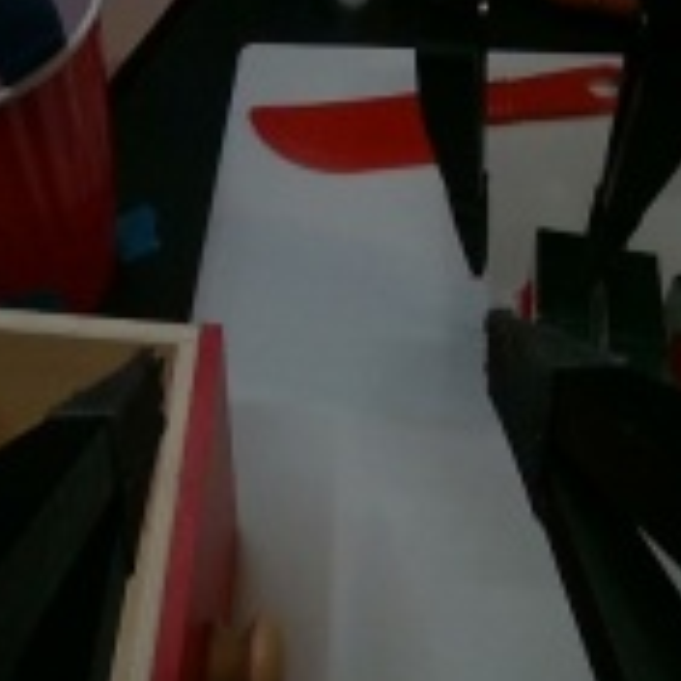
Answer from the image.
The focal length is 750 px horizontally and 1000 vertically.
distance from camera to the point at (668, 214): 34 cm
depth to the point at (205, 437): 18 cm
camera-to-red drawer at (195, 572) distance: 17 cm
